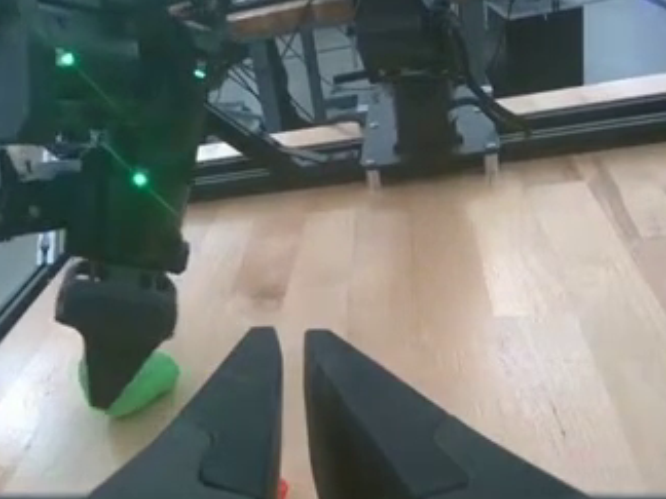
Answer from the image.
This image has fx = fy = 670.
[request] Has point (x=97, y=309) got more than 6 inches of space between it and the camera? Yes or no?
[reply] Yes.
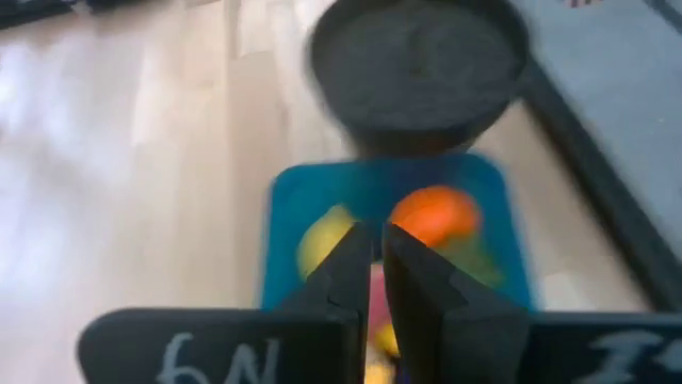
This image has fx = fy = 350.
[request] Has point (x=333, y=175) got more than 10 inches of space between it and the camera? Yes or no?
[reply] No.
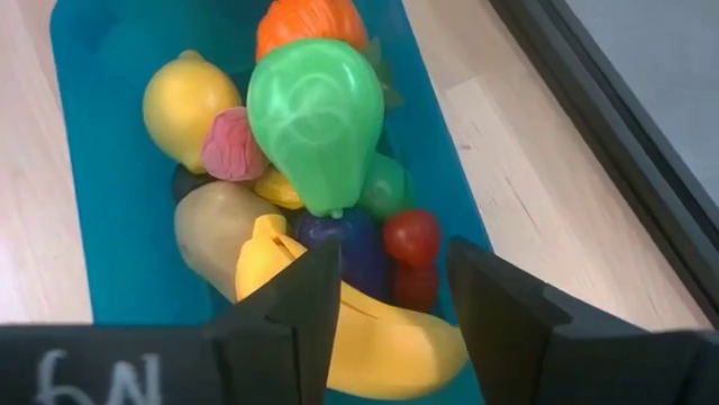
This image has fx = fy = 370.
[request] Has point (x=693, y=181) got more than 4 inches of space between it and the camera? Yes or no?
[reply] Yes.
